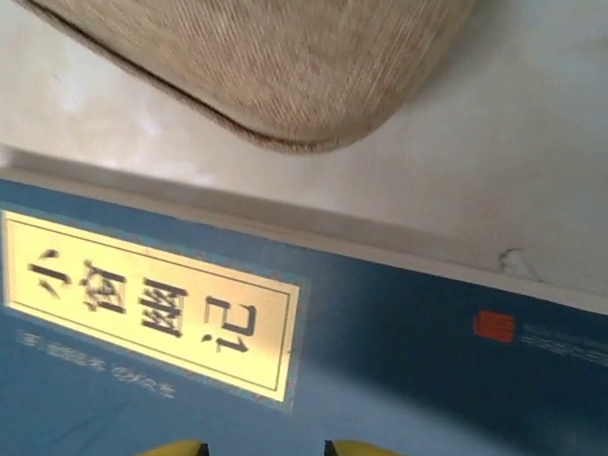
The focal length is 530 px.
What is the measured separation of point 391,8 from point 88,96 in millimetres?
93

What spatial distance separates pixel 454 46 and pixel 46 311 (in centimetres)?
12.9

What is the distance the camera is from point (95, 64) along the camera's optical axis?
14.2 centimetres

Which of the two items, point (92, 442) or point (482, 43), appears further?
point (92, 442)

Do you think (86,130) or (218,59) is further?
(86,130)

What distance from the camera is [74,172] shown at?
15.0cm

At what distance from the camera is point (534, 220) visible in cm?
11.1

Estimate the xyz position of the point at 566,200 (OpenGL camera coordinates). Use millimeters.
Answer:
(52, 5, -108)

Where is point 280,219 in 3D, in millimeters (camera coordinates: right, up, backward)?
(-6, 2, -131)

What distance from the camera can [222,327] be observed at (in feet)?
0.431

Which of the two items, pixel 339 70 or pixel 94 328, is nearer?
pixel 339 70

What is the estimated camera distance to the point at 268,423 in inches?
5.10

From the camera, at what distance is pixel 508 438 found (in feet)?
0.360

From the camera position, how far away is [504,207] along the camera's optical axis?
11.3cm

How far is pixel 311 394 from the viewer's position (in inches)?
4.89

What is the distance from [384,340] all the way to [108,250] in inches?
3.00

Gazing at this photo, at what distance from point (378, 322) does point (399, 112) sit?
4.6 cm

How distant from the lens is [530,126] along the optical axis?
0.109 meters

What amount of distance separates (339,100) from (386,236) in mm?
38

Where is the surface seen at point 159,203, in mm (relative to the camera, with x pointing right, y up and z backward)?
(-39, 7, -138)

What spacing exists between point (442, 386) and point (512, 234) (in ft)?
0.116
